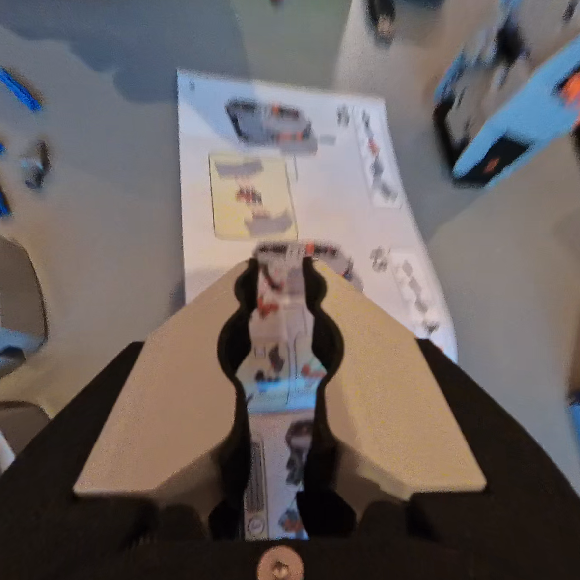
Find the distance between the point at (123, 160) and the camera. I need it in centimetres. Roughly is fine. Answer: 19 centimetres
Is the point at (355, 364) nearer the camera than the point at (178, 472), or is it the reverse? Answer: the point at (178, 472)
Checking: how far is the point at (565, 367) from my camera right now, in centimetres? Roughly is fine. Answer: 22 centimetres
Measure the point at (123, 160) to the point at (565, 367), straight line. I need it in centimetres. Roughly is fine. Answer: 26 centimetres
